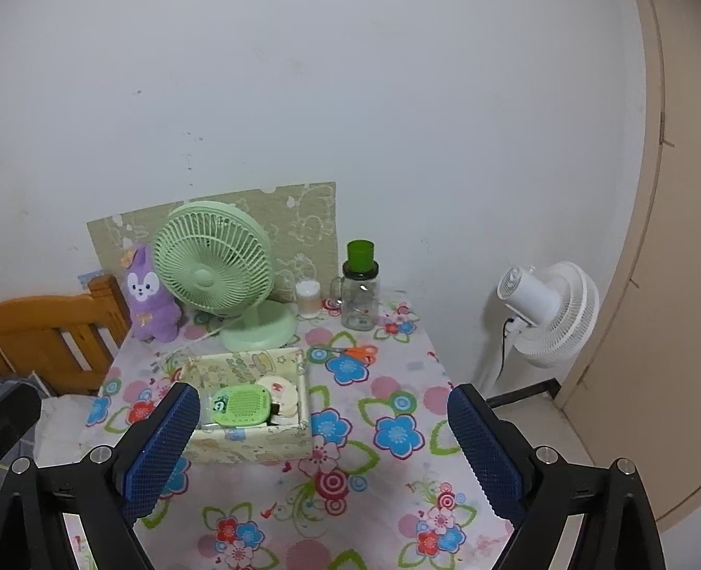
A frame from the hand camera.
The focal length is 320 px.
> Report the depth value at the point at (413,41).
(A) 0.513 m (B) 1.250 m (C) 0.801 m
A
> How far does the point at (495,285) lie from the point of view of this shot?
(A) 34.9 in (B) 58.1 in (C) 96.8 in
A
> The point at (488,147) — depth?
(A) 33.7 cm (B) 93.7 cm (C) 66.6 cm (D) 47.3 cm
C
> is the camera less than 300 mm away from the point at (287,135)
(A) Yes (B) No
B
